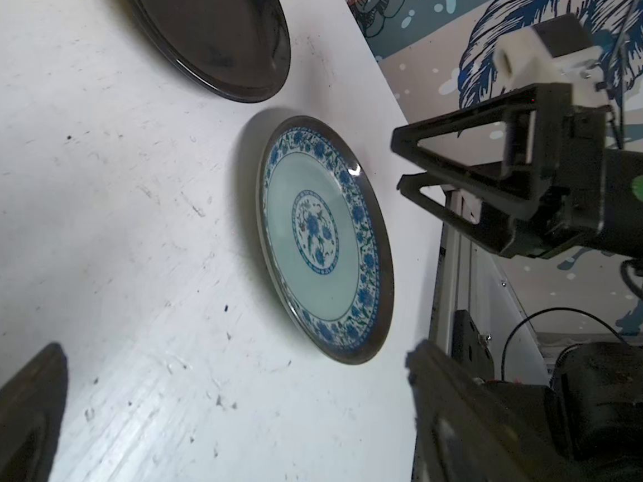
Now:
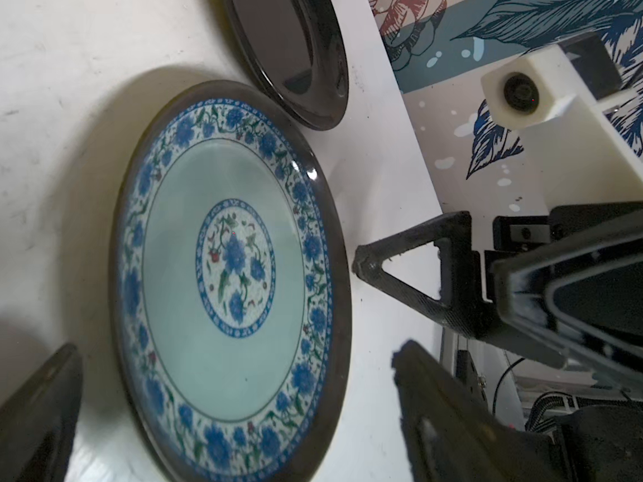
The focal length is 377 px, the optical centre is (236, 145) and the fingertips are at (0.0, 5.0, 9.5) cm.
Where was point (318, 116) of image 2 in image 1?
[251, 88]
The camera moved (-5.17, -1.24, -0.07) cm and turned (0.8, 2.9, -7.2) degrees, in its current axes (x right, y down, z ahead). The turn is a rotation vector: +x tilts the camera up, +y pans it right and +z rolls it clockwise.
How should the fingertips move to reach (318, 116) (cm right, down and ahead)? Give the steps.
Match in image 1: (251, 88)
Lens distortion: small
Without the rotation = (251, 88) rotated by (-0.8, -2.9, 7.2) degrees = (239, 95)
Disparity in x = 239 - 318 = -79 px
Pixels from centre = 239 - 236 = 3 px
Depth = (focal length * move right - pixels from centre * move ahead) / disparity = (377 * (-5.17) - 3 * (-0.07)) / (-79) = (-1949.09 - (-0.21)) / (-79) = -1948.88 / (-79) = 24.7 cm
Right of the camera = (x - centre x) * depth / focal length = (318 - 236) * 24.7 / 377 = 5.4 cm
Down from the camera = (y - centre y) * depth / focal length = (116 - 145) * 24.7 / 377 = -1.9 cm
From the fingertips = (right, down, depth) - fingertips = (5.4, -1.9, 24.7) - (0.0, 5.0, 9.5) = (5.4, -6.9, 15.2) cm
If I closed now, would that point be between the fingertips? no
